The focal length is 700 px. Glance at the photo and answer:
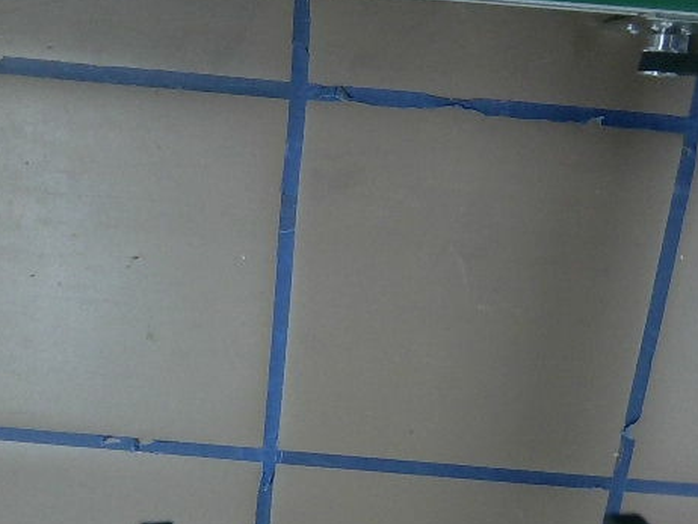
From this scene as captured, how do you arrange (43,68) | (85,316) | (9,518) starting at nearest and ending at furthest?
(43,68), (85,316), (9,518)

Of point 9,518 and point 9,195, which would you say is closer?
point 9,195

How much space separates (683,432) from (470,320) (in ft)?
0.55

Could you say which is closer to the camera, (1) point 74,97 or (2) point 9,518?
(1) point 74,97

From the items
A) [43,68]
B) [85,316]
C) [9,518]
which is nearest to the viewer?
[43,68]

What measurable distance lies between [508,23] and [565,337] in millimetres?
198

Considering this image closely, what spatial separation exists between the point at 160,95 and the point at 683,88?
310mm

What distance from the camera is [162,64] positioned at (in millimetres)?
414

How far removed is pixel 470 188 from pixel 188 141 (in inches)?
6.85

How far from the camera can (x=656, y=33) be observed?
37.2 cm

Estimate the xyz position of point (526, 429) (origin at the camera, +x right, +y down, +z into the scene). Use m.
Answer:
(0.119, 0.112, 0.471)

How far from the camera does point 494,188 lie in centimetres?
43.4

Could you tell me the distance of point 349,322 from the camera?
452 millimetres

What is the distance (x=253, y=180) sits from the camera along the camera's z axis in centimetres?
43.0

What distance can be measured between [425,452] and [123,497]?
0.690ft

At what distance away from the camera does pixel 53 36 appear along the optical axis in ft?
1.34

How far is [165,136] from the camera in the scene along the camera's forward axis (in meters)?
0.42

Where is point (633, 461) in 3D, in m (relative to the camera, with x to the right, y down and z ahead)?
(0.193, 0.135, 0.477)

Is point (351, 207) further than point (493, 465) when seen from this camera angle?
No

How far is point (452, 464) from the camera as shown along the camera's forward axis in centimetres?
47.6

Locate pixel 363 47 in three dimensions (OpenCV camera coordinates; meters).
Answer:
(0.008, -0.125, 0.414)

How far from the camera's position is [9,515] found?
0.48 meters

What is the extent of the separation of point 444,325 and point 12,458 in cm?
30.6
